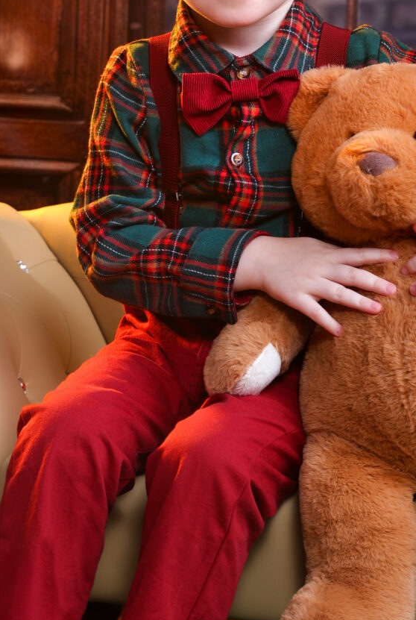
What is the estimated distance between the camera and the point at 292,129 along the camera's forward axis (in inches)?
45.5

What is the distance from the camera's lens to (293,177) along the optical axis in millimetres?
1142

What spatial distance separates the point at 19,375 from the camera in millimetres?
1345

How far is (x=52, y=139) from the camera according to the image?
2.31 m

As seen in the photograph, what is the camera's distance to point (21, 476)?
1.11 m

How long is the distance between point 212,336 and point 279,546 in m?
0.22

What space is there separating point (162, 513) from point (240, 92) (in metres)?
0.42

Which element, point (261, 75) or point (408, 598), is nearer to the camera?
point (408, 598)

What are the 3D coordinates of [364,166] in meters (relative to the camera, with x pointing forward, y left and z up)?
(1.02, -0.14, 0.12)

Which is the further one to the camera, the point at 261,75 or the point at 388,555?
the point at 261,75

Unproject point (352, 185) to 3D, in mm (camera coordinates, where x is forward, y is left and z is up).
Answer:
(1025, -125, 108)

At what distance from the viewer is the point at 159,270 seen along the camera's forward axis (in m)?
1.16

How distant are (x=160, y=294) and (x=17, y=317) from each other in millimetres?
308

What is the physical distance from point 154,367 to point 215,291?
0.46 ft

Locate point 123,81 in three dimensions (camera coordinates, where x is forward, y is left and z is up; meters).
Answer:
(1.26, 0.09, 0.25)

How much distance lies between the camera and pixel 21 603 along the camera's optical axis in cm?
106

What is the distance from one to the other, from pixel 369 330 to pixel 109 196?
306mm

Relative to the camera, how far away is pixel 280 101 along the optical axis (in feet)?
3.93

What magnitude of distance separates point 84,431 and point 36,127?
132 cm

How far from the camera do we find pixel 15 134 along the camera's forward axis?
2321 mm
